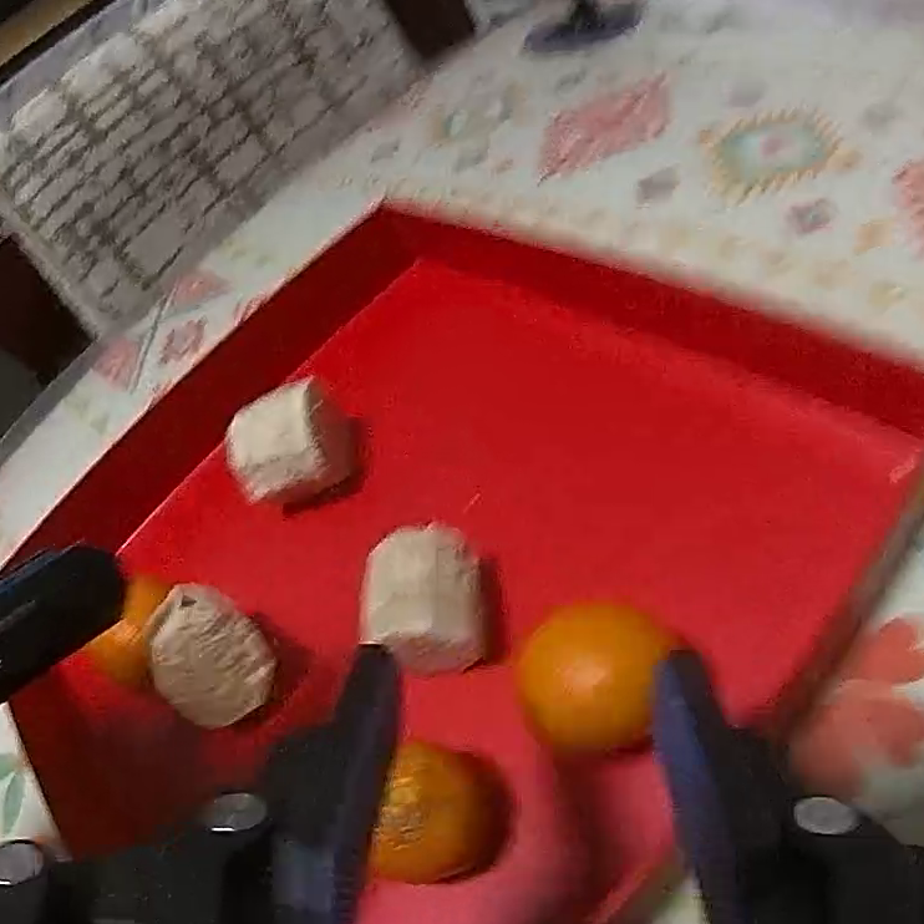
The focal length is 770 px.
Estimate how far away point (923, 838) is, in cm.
13.2
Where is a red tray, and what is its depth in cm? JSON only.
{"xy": [658, 355], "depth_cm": 23.7}
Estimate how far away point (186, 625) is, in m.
0.181
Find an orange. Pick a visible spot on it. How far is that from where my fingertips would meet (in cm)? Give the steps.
Where the fingertips would meet: at (528, 679), depth ≈ 12.9 cm
Orange: at (590, 690), depth ≈ 14.5 cm
Forward = object depth - fingertip depth = 14.5 - 12.9 = 1.6 cm
Right of the fingertips ≈ 1.2 cm
Down from the fingertips ≈ 0.7 cm
Straight-line distance = sqrt(forward^2 + right^2 + down^2) = sqrt(1.6^2 + 1.2^2 + 0.7^2) = 2.1 cm
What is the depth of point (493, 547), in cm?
21.2
